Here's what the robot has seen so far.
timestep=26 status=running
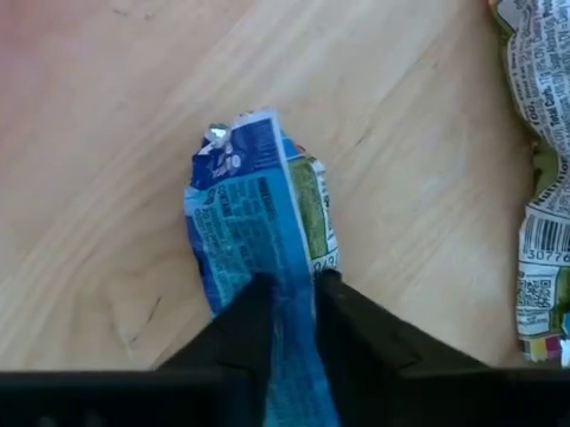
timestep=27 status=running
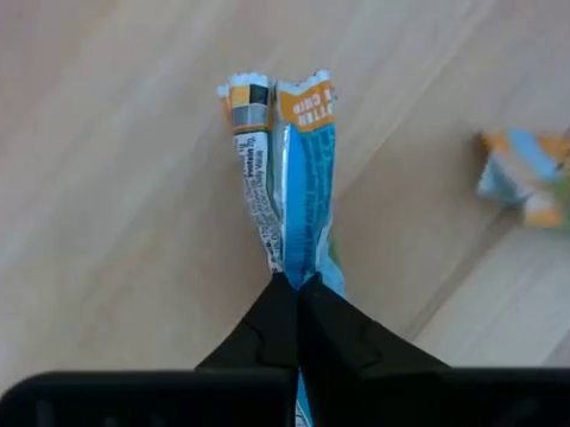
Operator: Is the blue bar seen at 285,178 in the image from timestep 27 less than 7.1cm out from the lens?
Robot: No
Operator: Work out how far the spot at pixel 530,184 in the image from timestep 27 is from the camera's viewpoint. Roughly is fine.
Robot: 12cm
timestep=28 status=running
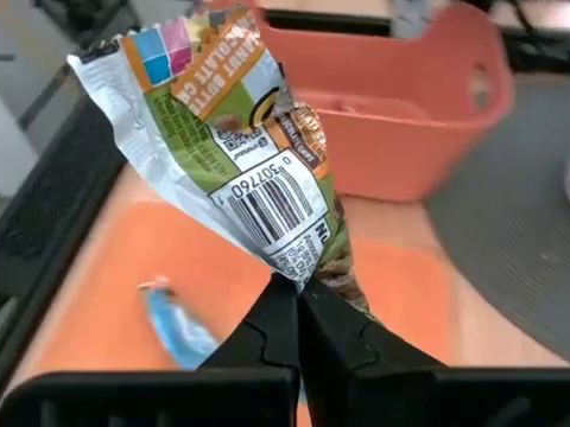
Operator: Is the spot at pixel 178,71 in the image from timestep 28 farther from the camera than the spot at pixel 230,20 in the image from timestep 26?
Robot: No
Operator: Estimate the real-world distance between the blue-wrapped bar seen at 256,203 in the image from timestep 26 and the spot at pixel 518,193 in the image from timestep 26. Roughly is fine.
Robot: 10cm
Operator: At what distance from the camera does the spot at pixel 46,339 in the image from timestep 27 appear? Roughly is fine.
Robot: 12cm
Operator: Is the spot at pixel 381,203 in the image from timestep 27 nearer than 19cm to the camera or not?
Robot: Yes
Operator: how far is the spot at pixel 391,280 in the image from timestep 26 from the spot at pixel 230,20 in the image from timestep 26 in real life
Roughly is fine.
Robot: 9cm
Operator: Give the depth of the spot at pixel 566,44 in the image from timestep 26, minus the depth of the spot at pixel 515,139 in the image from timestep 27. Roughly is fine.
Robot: -2cm
